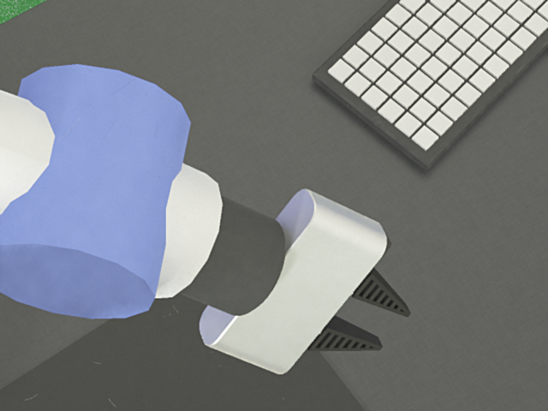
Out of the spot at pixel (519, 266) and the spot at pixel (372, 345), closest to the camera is the spot at pixel (372, 345).
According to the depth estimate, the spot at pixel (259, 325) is 112 cm from the camera.
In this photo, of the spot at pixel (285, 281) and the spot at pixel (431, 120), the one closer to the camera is the spot at pixel (285, 281).
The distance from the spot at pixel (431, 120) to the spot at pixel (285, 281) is 46 cm.
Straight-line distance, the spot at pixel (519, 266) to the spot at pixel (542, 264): 2 cm.
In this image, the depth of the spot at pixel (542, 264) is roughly 150 cm.
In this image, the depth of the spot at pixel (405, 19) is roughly 157 cm.
